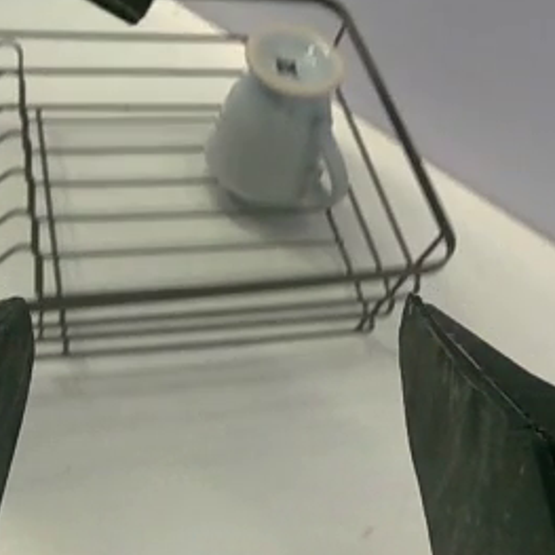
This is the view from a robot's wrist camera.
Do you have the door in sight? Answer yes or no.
No
Point to the rack, then give the depth in centimetres. Not visible? Then just say "missing".
(39, 190), 57 centimetres
distance camera the blue-grey cup
(Unit: centimetres) No need to be exact. Not visible? Then just say "missing".
About 54 centimetres
